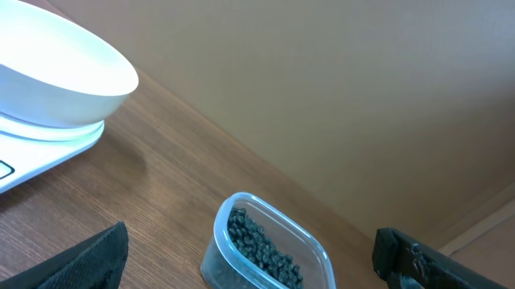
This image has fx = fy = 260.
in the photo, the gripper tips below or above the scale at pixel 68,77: below
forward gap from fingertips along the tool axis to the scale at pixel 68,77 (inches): 10.6
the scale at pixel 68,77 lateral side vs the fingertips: left
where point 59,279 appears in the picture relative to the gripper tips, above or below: below
